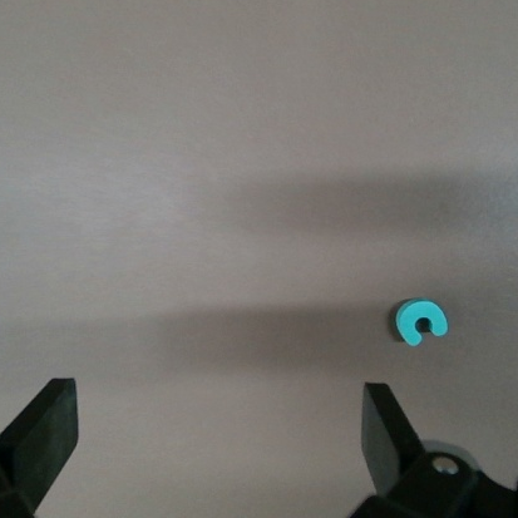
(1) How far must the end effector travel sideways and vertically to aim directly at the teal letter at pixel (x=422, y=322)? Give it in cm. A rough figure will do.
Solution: right by 10 cm, up by 0 cm
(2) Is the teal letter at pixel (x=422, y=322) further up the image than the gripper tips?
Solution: yes
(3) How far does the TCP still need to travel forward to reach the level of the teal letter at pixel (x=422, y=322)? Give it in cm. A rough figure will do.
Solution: 9 cm
